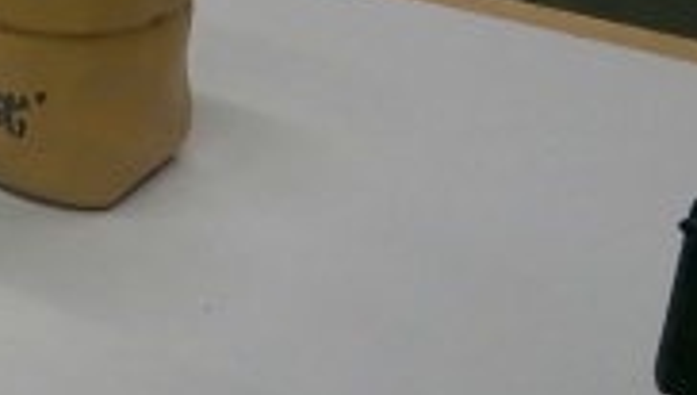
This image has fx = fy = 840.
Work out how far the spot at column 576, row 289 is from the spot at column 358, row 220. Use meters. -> Approximately 0.064 m.
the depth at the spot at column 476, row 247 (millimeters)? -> Approximately 260 mm.
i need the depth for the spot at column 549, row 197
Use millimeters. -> Approximately 291 mm.
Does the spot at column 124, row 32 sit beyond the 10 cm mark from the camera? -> Yes.
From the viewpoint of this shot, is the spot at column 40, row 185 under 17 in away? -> Yes.
